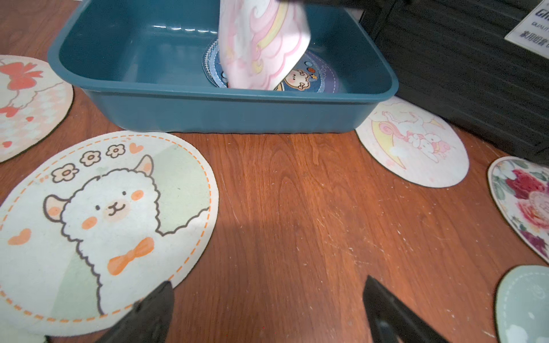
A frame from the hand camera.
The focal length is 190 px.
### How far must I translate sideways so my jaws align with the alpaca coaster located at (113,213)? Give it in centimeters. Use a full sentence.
With respect to the gripper tips, the lateral displacement of the alpaca coaster located at (113,213) is 14.1 cm to the left.

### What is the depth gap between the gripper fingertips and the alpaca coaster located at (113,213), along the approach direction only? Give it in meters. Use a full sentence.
The gripper's remaining advance to be level with the alpaca coaster located at (113,213) is 0.078 m.

